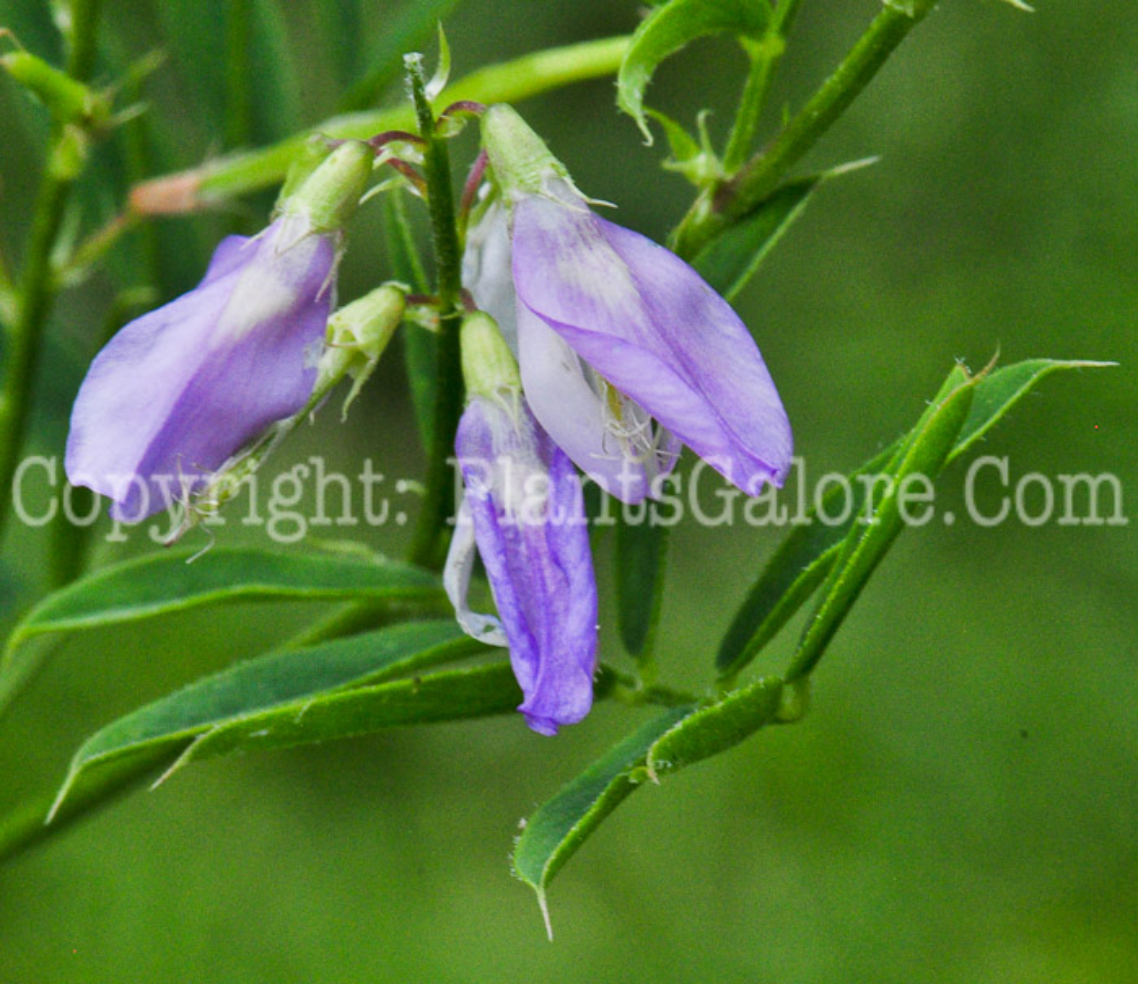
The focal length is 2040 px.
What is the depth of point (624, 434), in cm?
5.7
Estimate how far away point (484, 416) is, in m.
0.06
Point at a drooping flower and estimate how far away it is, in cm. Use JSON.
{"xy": [521, 538], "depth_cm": 5.8}
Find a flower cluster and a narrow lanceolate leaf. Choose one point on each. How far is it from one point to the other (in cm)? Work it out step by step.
Flower cluster: pixel (526, 375), depth ≈ 5.7 cm
Narrow lanceolate leaf: pixel (293, 706), depth ≈ 5.9 cm
Offset across the image ≈ 1.2 cm
Depth offset = 5.9 − 5.7 = 0.2 cm
Distance = √(offset across the image² + depth offset²) = √(1.2² + 0.2²) = 1.2 cm
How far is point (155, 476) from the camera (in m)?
0.06
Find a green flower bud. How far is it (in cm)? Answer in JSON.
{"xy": [358, 339], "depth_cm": 5.9}
